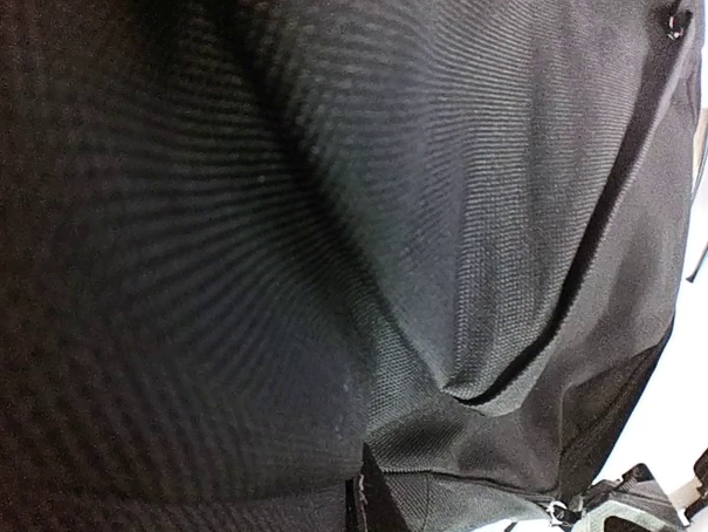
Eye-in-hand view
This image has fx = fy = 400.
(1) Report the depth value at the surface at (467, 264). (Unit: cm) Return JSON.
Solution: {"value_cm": 10.9}
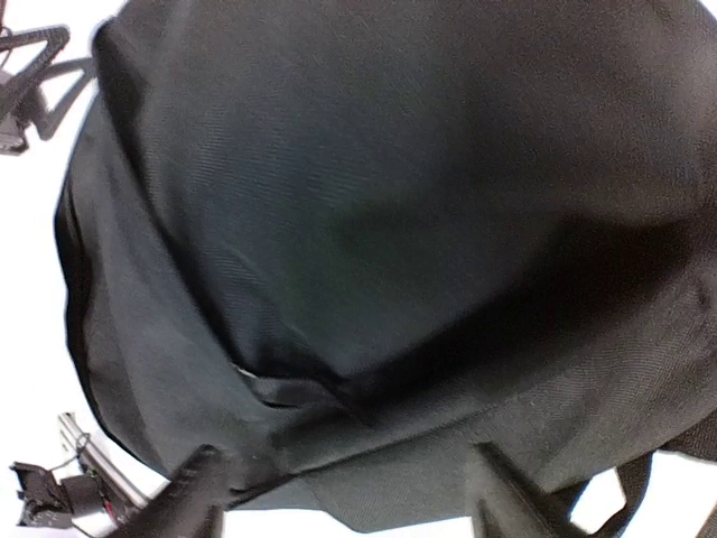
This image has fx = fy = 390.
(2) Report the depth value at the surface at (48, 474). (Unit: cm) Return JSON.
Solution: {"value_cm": 36.7}
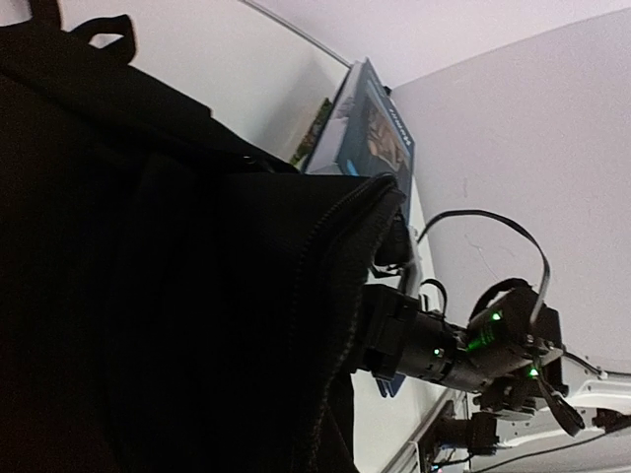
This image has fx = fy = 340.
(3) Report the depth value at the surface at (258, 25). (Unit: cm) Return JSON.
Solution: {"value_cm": 41.5}
